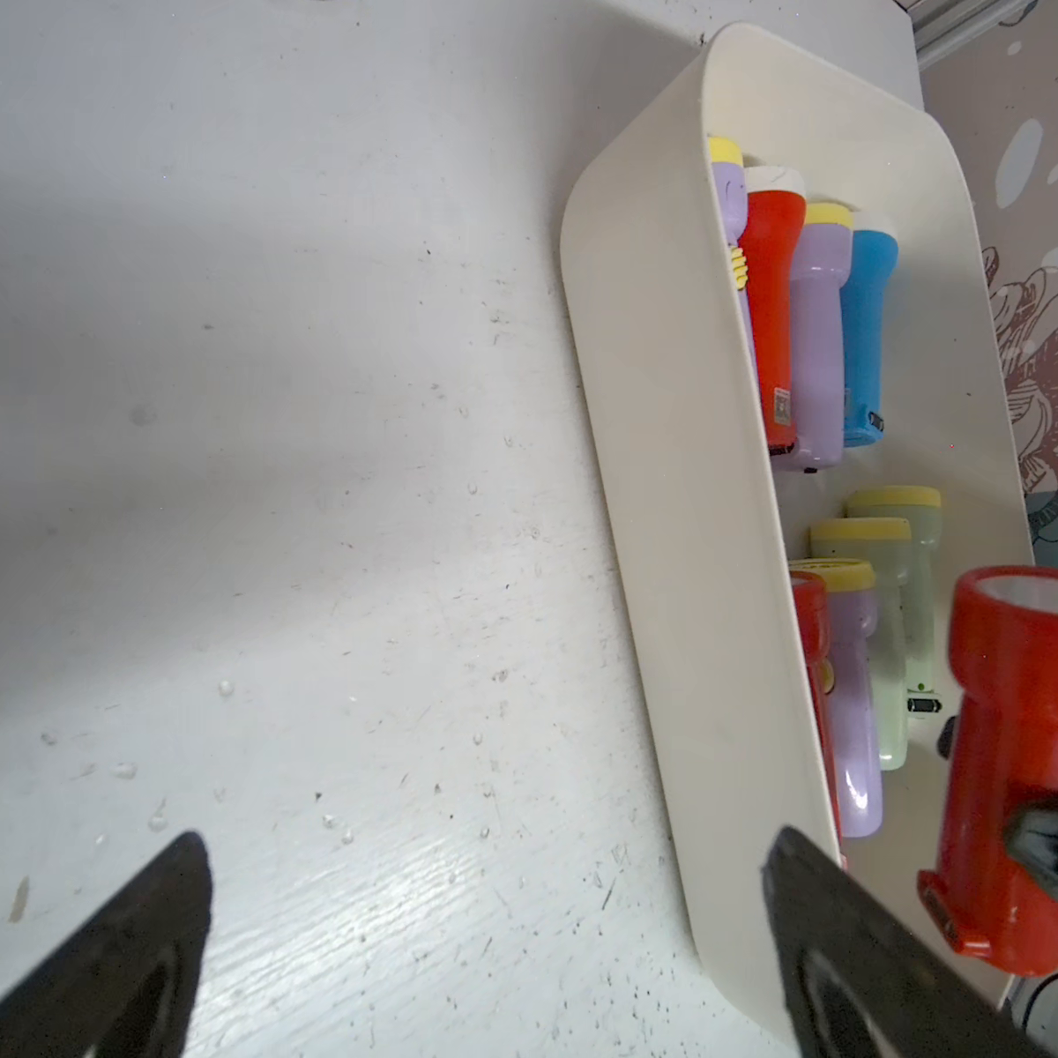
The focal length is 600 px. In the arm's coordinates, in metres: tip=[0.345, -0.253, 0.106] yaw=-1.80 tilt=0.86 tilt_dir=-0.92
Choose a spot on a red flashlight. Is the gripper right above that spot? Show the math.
Red flashlight: at (1055, 637)
Where the gripper would land: (294, 752)
Gap right in the picture ≈ 0.173 m
Gap up in the picture ≈ 0.028 m
Picture right, in the arm's axes = (cos(yaw), sin(yaw)) = (cos(-1.80), sin(-1.80)) = (-0.227, -0.974)
Picture up, in the arm's axes = (-sin(yaw), cos(yaw)) = (0.974, -0.227)
Move = gap right × picture right + gap up × picture up = 0.173 × (-0.227, -0.974) + 0.028 × (0.974, -0.227) = (-0.012, -0.175) m
Target = tip + move = (0.345, -0.253) + (-0.012, -0.175) = (0.333, -0.428) m
Distance to move = √((-0.012)² + (-0.175)²) = 0.175 m
Lined up (within 0.02 m)? 0.175 ≥ 0.02, so no
